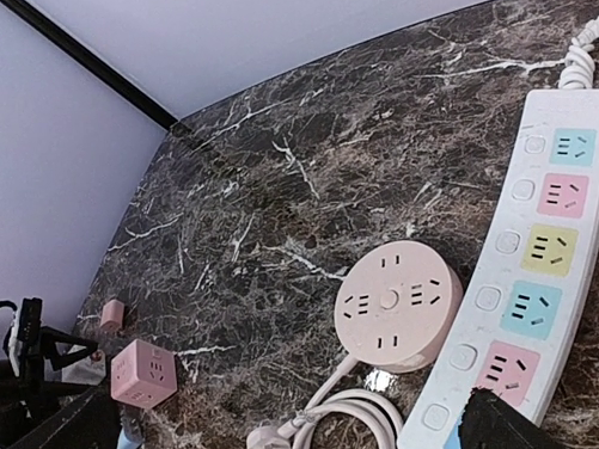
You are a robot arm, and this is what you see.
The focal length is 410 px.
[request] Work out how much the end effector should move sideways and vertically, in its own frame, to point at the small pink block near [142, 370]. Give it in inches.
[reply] 6.6 inches left; 10.2 inches down
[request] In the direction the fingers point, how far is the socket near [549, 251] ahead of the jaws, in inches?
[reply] 5.3 inches
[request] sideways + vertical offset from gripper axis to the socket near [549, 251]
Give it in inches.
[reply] 6.6 inches right; 1.4 inches down
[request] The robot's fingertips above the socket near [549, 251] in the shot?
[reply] no
